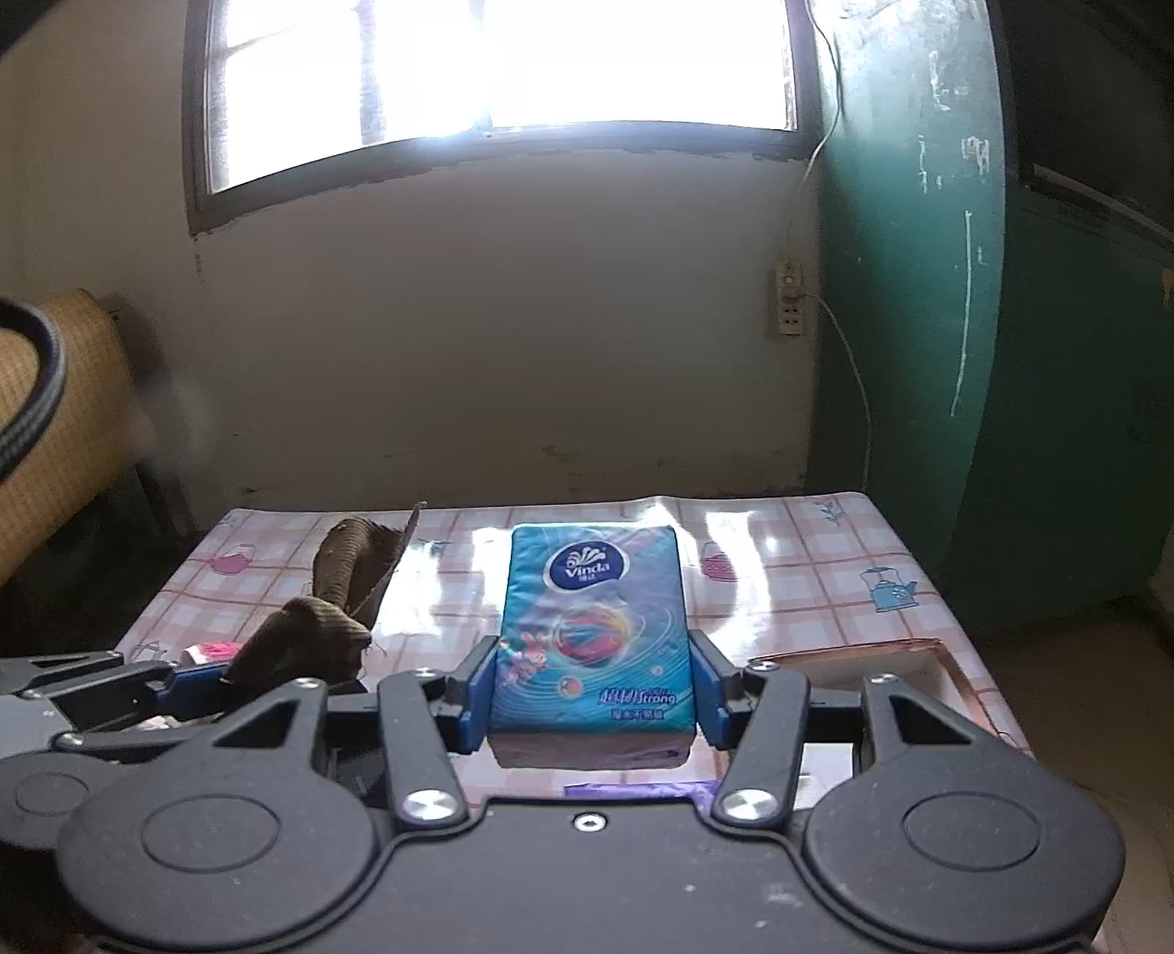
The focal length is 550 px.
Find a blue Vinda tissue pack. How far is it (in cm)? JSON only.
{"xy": [593, 687], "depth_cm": 11.2}
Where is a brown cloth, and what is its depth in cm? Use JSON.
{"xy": [320, 634], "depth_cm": 15.3}
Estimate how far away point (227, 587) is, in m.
0.517
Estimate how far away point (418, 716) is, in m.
0.080
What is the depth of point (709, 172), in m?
0.918
